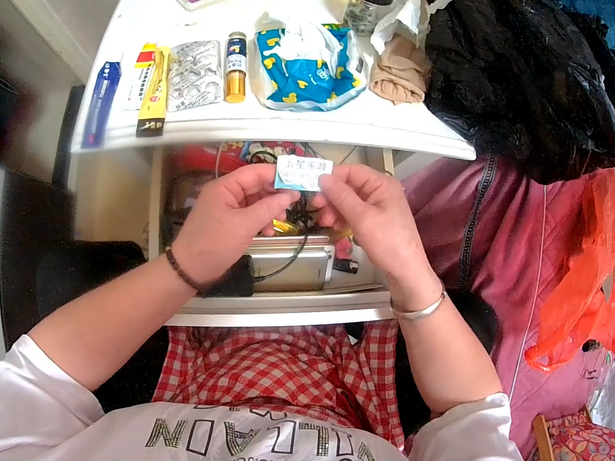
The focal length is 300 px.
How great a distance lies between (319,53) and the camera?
247mm

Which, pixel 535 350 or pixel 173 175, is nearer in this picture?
pixel 535 350

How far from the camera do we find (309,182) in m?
0.274

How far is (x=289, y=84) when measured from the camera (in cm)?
23.8

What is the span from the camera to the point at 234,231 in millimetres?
230

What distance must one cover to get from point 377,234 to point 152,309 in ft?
0.659

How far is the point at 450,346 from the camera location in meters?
0.257

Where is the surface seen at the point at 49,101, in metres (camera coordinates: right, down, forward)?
(-0.716, -0.390, 0.545)

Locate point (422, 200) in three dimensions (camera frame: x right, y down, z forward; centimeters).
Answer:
(20.6, -5.5, 50.6)

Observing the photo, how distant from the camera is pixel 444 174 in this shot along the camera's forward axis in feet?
1.487

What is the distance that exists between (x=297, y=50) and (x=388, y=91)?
104 millimetres

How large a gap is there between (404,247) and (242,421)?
8.18 inches

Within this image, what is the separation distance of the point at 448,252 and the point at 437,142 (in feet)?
0.669

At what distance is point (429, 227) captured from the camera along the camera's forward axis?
0.482m

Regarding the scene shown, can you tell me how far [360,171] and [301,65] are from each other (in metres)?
0.115

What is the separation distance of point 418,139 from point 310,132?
122 mm

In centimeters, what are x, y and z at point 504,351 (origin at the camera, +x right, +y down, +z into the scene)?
(29.3, 16.8, 33.7)

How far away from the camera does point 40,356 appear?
16.8cm

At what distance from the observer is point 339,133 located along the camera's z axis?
11.35 inches
